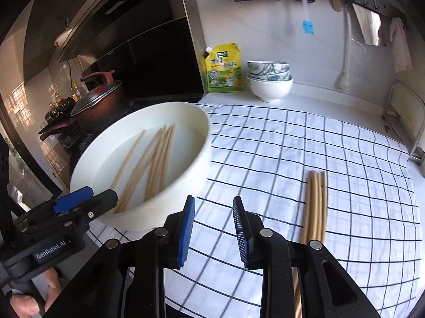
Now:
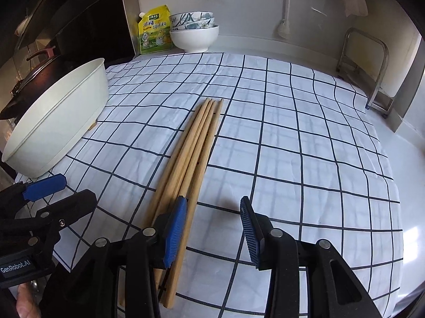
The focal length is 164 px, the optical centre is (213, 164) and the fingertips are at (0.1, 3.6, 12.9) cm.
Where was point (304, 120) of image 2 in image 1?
[371, 187]
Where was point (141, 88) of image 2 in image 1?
[243, 146]
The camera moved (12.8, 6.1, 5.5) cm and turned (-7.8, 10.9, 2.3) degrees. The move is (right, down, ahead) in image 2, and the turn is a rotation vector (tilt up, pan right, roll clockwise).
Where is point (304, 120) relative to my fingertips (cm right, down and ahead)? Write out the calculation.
Match in image 1: (371, 187)
Lens distortion: too large to triangulate
Depth ≈ 19.2 cm
Right of the camera ≈ 12.3 cm
Down from the camera ≈ -6.0 cm
Offset = (right, down, depth) - fingertips = (12.3, -6.0, 19.2) - (0.1, 3.6, 12.9) = (12.2, -9.6, 6.3) cm
Is that point where the fingertips would close? no
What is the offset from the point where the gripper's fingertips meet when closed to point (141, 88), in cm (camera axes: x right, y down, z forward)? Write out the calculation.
Match in image 1: (243, 146)
Lens distortion: too large to triangulate
Depth ≈ 26.1 cm
Right of the camera ≈ -13.3 cm
Down from the camera ≈ -14.1 cm
Offset = (right, down, depth) - fingertips = (-13.3, -14.1, 26.1) - (0.1, 3.6, 12.9) = (-13.4, -17.7, 13.2) cm
Is that point where the fingertips would close? no
